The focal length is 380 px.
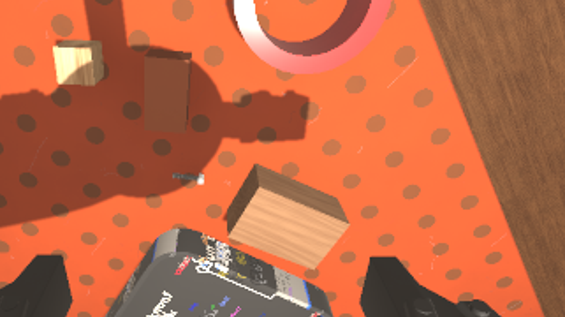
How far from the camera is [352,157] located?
0.370m

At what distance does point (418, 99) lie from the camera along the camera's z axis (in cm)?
35.2

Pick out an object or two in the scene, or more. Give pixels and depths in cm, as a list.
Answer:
- cube (78,62): 25.9 cm
- bolt (189,176): 34.5 cm
- block (166,90): 28.3 cm

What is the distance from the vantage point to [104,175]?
337 millimetres

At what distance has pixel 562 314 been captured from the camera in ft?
6.635

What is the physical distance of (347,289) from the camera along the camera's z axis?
454mm

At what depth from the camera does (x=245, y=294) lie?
0.433m

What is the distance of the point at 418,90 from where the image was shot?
0.348 meters
